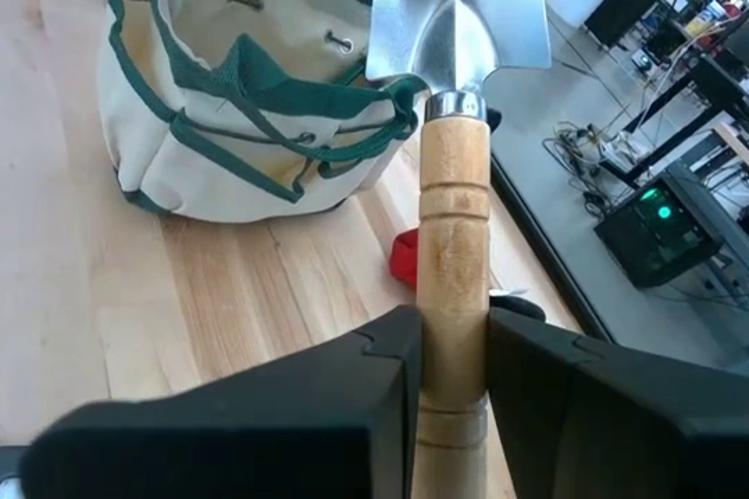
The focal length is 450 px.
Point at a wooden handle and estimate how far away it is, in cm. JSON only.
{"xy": [455, 205], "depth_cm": 10.1}
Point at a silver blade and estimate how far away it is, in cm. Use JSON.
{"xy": [442, 39], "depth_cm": 11.8}
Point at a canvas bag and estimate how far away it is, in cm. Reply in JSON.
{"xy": [248, 136], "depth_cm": 23.4}
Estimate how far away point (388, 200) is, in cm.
45.2
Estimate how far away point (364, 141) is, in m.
0.295
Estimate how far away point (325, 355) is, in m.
0.060
